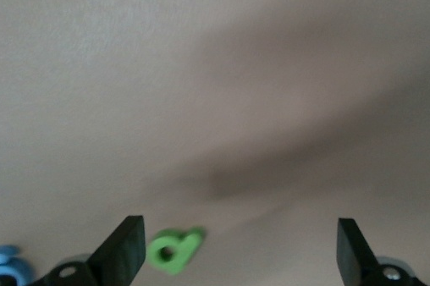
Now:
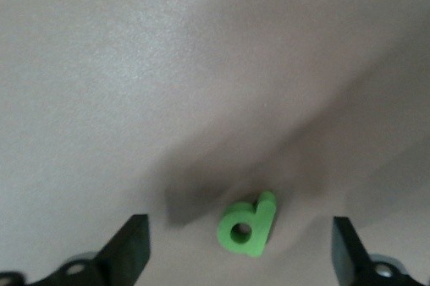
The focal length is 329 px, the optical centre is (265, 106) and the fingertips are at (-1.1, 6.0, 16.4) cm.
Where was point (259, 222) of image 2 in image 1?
[183, 249]
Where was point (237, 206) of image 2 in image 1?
[170, 232]
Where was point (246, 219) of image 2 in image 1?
[174, 244]
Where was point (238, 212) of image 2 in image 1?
[169, 238]
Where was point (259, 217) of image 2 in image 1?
[185, 245]
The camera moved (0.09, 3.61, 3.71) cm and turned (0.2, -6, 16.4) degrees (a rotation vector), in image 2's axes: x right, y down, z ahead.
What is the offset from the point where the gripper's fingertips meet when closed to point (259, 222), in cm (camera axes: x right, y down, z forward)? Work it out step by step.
Match in image 1: (183, 249)
Lens distortion: small
With the camera's turn undone = (183, 249) rotated by (-0.2, 6, -16.4) degrees = (261, 261)
Parallax in y = 261 − 222 = 39 px
Pixels from centre = 261 − 106 = 155 px
Depth = (focal length × move down − pixels from centre × move ahead) ÷ parallax = (329 × 3.61 − 155 × 3.71) ÷ 39 = (1187.69 − 575.05) ÷ 39 = 612.64 ÷ 39 = 15.7 cm
Right of the camera = (x − centre x) × depth ÷ focal length = (259 − 265) × 15.7 ÷ 329 = -0.3 cm
Down from the camera = (y − centre y) × depth ÷ focal length = (222 − 106) × 15.7 ÷ 329 = 5.5 cm
From the fingertips = (right, down, depth) − fingertips = (-0.3, 5.5, 15.7) − (-1.1, 6.0, 16.4) = (0.8, -0.5, -0.7) cm
Would the fingertips close on that exact spot? yes
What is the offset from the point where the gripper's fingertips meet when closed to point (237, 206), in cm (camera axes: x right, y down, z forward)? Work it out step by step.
Match in image 1: (170, 232)
Lens distortion: small
With the camera's turn undone = (170, 232) rotated by (-0.2, 6, -16.4) degrees = (244, 247)
Parallax in y = 247 − 206 = 41 px
Pixels from centre = 247 − 106 = 141 px
Depth = (focal length × move down − pixels from centre × move ahead) ÷ parallax = (329 × 3.61 − 141 × 3.71) ÷ 41 = (1187.69 − 523.11) ÷ 41 = 664.58 ÷ 41 = 16.2 cm
Right of the camera = (x − centre x) × depth ÷ focal length = (237 − 265) × 16.2 ÷ 329 = -1.4 cm
Down from the camera = (y − centre y) × depth ÷ focal length = (206 − 106) × 16.2 ÷ 329 = 4.9 cm
From the fingertips = (right, down, depth) − fingertips = (-1.4, 4.9, 16.2) − (-1.1, 6.0, 16.4) = (-0.3, -1.1, -0.2) cm
Would the fingertips close on that exact spot? maybe
